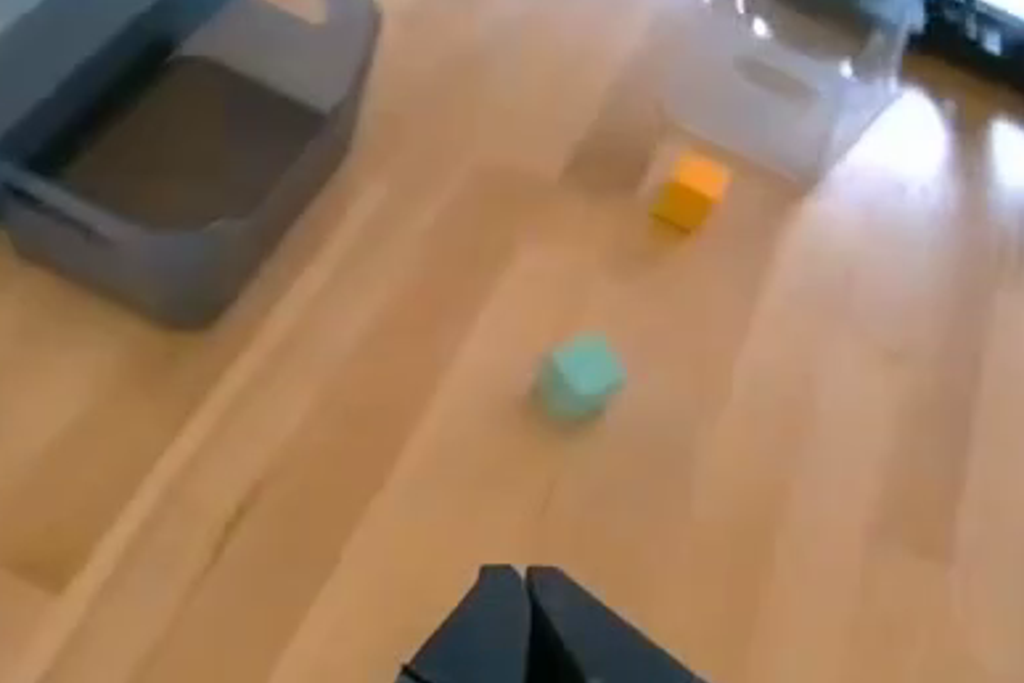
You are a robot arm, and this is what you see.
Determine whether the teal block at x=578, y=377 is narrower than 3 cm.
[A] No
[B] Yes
A

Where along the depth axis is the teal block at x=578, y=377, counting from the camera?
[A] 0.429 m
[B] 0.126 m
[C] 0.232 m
A

